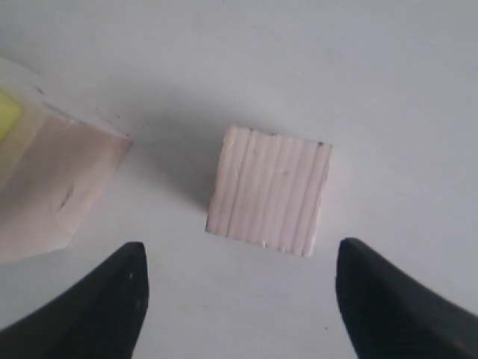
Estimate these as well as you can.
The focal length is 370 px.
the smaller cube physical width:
1.9in
